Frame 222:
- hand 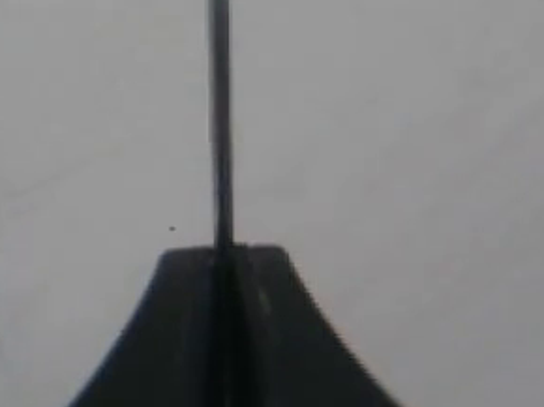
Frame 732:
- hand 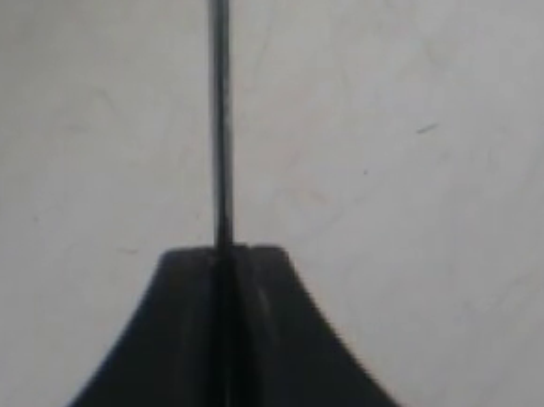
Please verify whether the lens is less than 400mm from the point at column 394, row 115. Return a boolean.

true

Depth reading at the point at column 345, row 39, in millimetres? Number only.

198

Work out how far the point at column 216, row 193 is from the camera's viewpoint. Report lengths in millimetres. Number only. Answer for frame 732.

207

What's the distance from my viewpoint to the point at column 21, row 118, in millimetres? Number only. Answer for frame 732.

192

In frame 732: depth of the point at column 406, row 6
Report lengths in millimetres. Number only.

198

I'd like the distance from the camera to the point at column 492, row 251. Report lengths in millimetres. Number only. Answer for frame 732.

225

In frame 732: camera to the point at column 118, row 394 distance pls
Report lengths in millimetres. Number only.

84

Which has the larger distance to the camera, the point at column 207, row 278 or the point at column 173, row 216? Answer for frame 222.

point at column 173, row 216

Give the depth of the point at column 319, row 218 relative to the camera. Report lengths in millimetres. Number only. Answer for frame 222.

255

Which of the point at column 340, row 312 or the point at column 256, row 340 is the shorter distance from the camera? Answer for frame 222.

point at column 256, row 340

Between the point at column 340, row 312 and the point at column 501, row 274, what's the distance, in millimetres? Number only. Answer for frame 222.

46

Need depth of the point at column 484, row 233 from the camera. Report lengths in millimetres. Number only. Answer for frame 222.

245

